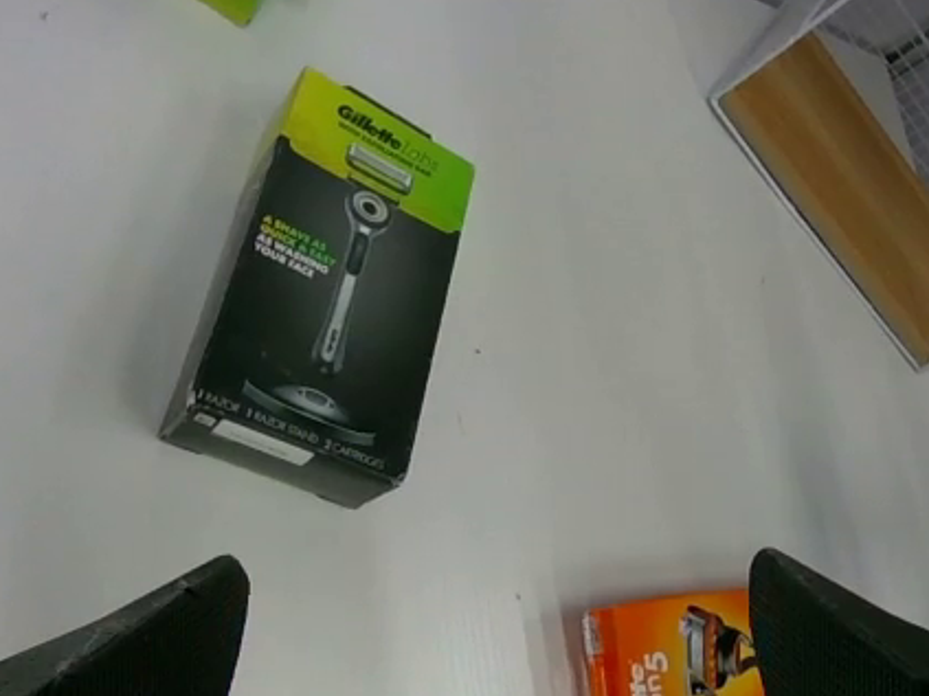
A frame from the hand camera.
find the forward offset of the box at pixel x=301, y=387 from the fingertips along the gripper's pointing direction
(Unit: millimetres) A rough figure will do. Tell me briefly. Approx. 172 millimeters.
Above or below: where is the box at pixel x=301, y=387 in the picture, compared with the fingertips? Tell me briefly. The box at pixel x=301, y=387 appears above the fingertips in the picture.
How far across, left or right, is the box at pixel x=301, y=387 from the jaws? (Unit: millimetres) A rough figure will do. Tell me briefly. About 80 millimeters left, I think.
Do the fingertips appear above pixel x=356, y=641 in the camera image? Yes.
